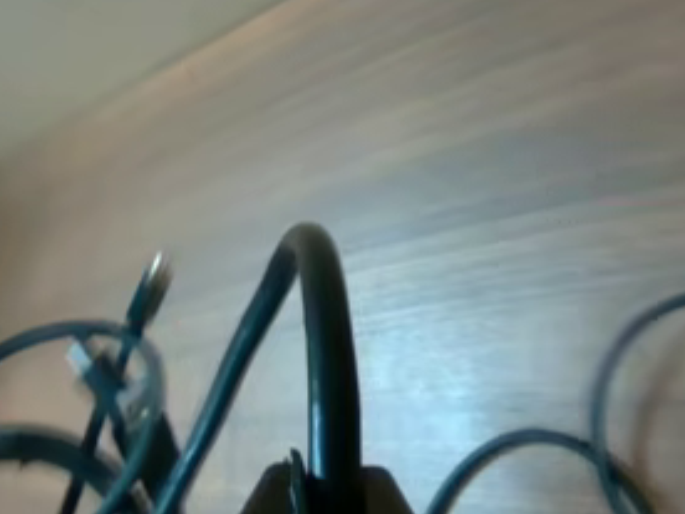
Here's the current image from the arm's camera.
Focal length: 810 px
3D dist pixel [11, 212] to pixel [400, 473] ... 639 mm
camera range gap pixel [294, 366] over pixel [653, 487] ... 170 mm
pixel [567, 301] or pixel [11, 212] nearer camera ... Pixel [567, 301]
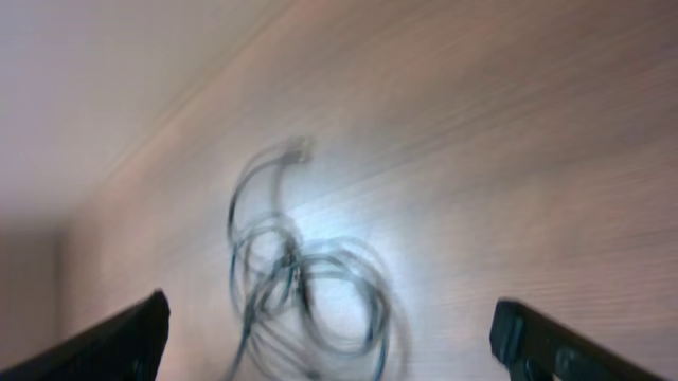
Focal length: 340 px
3D dist pixel [474, 240] to pixel [650, 39] ... 161 mm
camera range gap pixel [299, 193] over pixel [476, 303] ... 118 mm
pixel [474, 240] or pixel [256, 222] nearer camera ... Pixel [474, 240]
